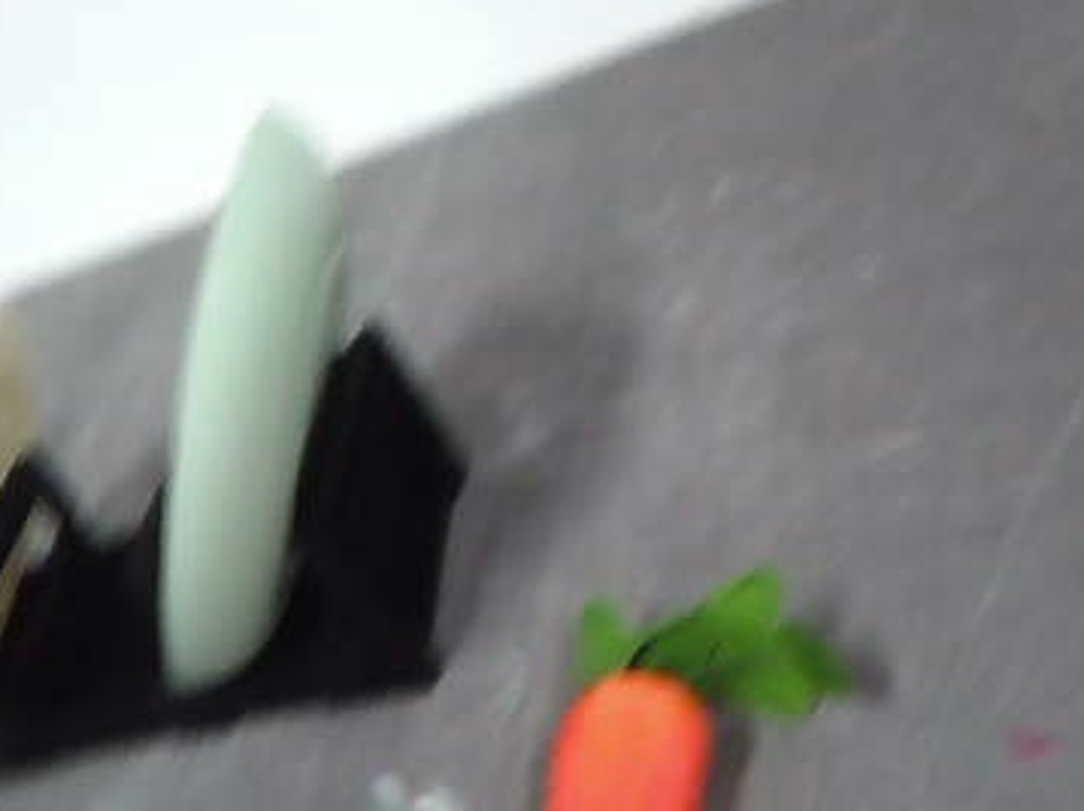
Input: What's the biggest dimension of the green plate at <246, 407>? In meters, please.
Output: 0.175 m
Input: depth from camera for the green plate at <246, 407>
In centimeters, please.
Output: 37.4 cm
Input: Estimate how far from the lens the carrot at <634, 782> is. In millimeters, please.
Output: 354 mm
